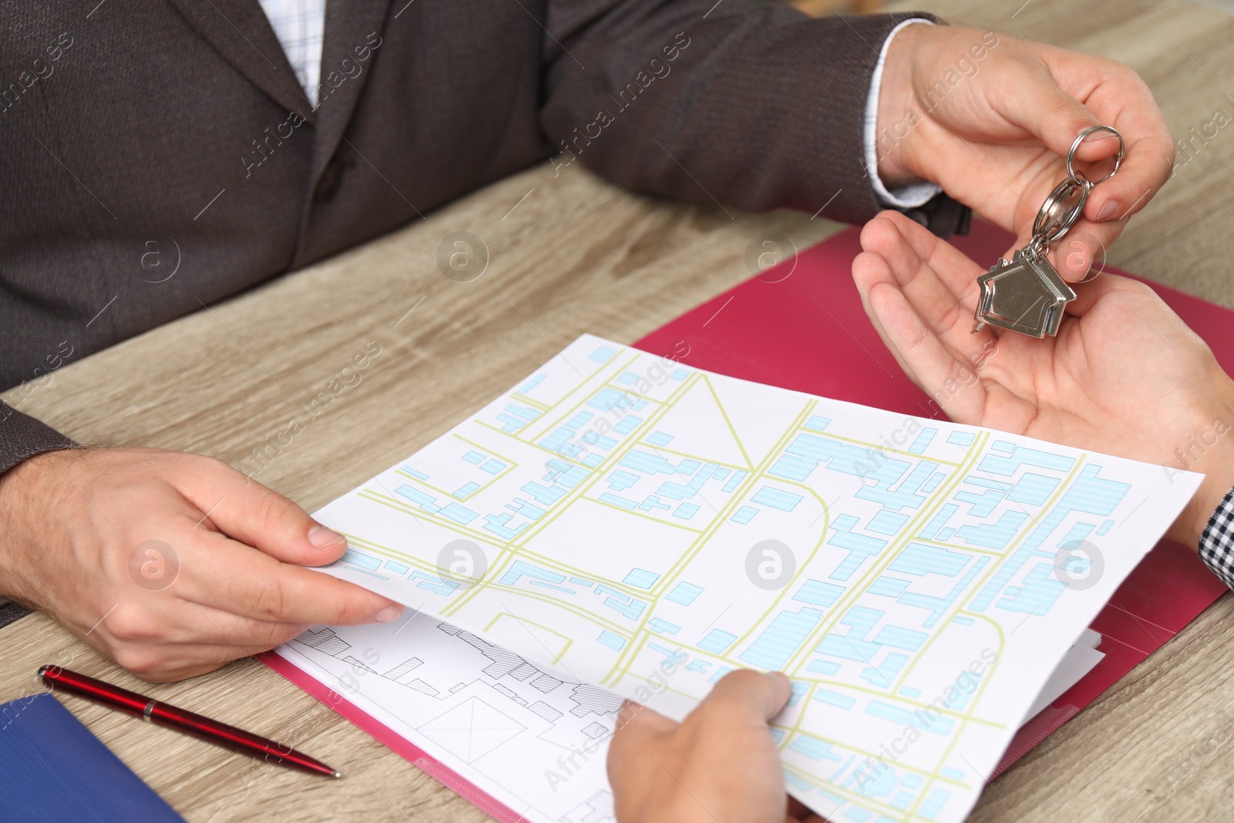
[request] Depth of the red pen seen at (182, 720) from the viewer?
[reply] 46.5 centimeters
